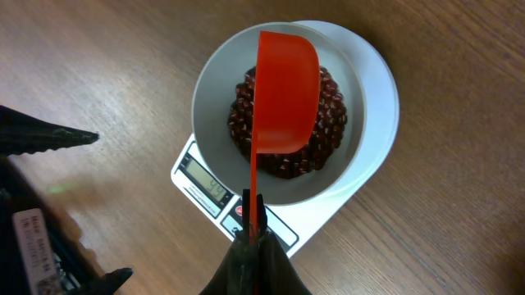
Which way must you shift to be aligned with the white bowl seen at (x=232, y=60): left or right? Left.
Is my end effector aligned on the scale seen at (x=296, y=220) inside 4 centimeters? Return a boolean. False
Would the tool's pointing direction hit within 2.8 centimeters of the scoop? Return a boolean. False
In camera terms, does the TCP go up or down to point at the white bowl? Up.
I need the approach-axis distance from the fingertips to the scale. Answer in cm. A rough figure will do. 12 centimeters.
